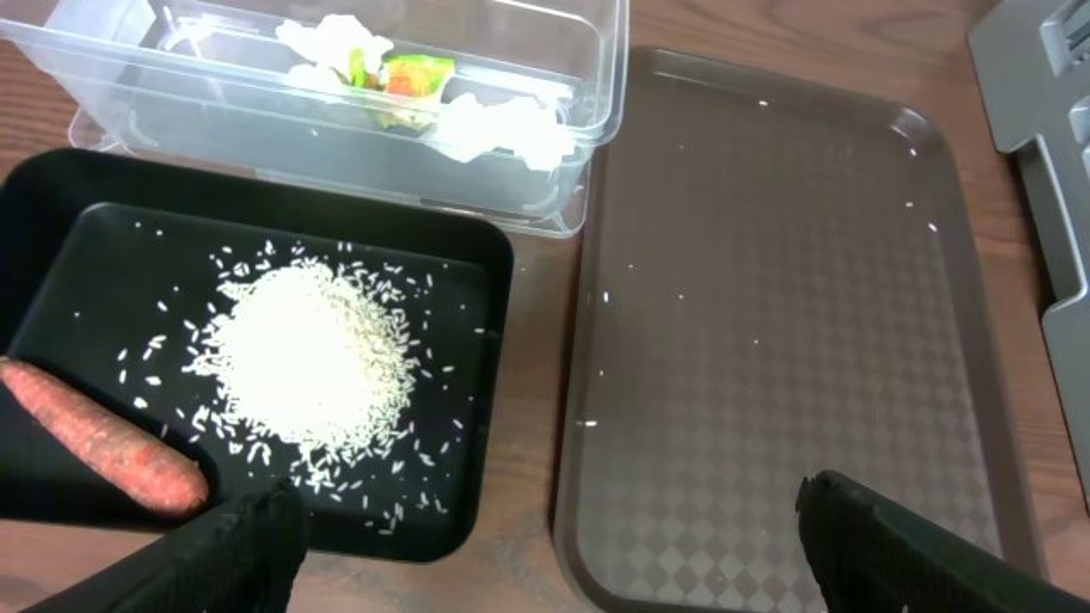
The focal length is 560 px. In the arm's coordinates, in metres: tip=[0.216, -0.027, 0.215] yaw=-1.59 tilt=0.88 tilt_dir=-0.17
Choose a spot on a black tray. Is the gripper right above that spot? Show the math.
Black tray: at (92, 266)
Where the gripper would land: (473, 531)
Gap right in the picture ≈ -0.230 m
Gap up in the picture ≈ 0.140 m
Picture right, in the arm's axes = (cos(yaw), sin(yaw)) = (cos(-1.59), sin(-1.59)) = (-0.019, -1.000)
Picture up, in the arm's axes = (-sin(yaw), cos(yaw)) = (1.000, -0.019)
Move = gap right · picture right + gap up · picture up = -0.230 · (-0.019, -1.000) + 0.140 · (1.000, -0.019) = (0.144, 0.227) m
New position = tip + move = (0.216, -0.027) + (0.144, 0.227) = (0.360, 0.200) m
Length of the move = √(0.144² + 0.227²) = 0.269 m
Lined up (within 0.02 m)? 0.269 ≥ 0.02, so no
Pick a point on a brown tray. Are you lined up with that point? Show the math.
Brown tray: at (785, 356)
Where the gripper would land: (473, 531)
Gap right in the picture ≈ 0.204 m
Gap up in the picture ≈ 0.113 m
Picture right, in the arm's axes = (cos(yaw), sin(yaw)) = (cos(-1.59), sin(-1.59)) = (-0.019, -1.000)
Picture up, in the arm's axes = (-sin(yaw), cos(yaw)) = (1.000, -0.019)
Move = gap right · picture right + gap up · picture up = 0.204 · (-0.019, -1.000) + 0.113 · (1.000, -0.019) = (0.109, -0.206) m
New position = tip + move = (0.216, -0.027) + (0.109, -0.206) = (0.325, -0.233) m
Length of the move = √(0.109² + (-0.206)²) = 0.233 m
Lined up (within 0.02 m)? 0.233 ≥ 0.02, so no
